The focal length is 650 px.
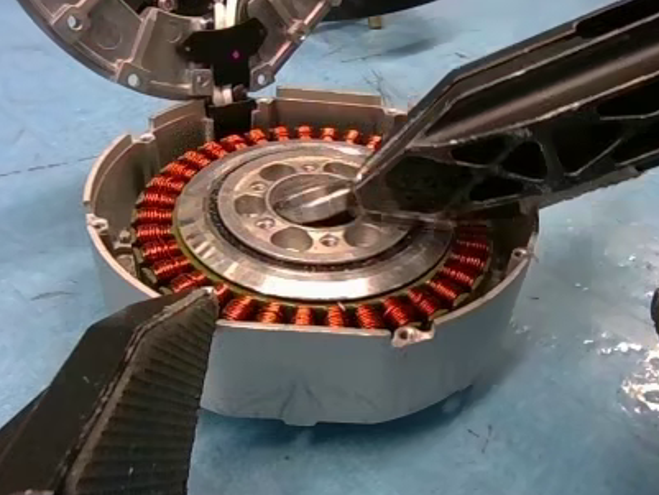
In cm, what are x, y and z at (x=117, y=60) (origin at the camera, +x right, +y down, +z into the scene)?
(-4.7, -4.2, 15.0)

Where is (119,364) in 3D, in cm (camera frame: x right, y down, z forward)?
(-2.4, 1.3, 7.5)

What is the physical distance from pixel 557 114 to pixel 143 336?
71 mm

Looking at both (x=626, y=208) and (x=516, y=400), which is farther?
(x=626, y=208)

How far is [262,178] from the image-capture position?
153 mm

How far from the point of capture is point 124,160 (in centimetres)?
15.0

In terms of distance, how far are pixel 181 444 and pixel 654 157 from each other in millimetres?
87

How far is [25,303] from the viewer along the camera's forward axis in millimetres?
153

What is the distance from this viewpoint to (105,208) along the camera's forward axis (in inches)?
5.45

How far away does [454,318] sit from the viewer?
0.111 meters

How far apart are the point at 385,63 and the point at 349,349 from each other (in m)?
0.192

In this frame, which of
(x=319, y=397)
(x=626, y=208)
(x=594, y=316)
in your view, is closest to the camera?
(x=319, y=397)

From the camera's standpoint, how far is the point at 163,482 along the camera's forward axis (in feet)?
0.276

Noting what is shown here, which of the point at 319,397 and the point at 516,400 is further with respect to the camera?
the point at 516,400

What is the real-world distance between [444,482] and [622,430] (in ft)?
0.145

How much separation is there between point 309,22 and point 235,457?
112 mm

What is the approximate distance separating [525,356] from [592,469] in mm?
31

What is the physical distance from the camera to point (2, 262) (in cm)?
16.3

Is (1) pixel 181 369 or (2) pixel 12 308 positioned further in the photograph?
(2) pixel 12 308

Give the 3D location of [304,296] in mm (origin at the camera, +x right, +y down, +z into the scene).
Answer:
(-5, 10, 124)

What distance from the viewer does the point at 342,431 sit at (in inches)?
5.22

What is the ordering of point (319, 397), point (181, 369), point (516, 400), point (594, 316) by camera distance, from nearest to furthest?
point (181, 369) < point (319, 397) < point (516, 400) < point (594, 316)

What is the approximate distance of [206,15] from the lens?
0.161 meters
